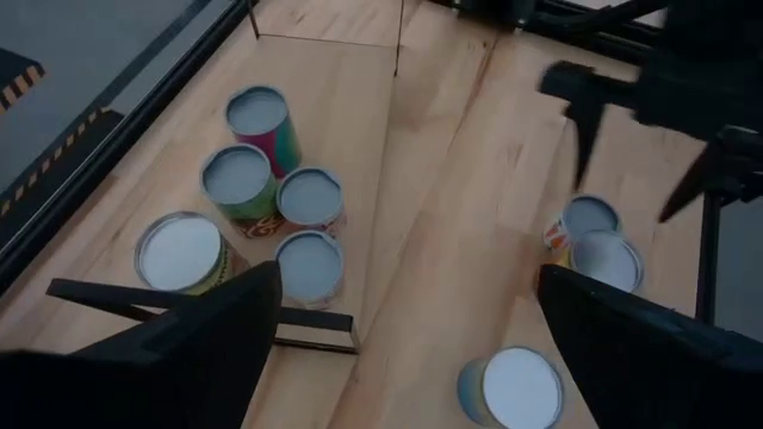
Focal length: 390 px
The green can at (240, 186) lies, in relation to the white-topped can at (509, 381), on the left side of it in the image.
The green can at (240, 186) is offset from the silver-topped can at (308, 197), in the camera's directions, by 2.2 in to the left, 0.3 in up and 1.1 in back.
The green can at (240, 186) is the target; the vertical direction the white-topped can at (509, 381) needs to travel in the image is up.
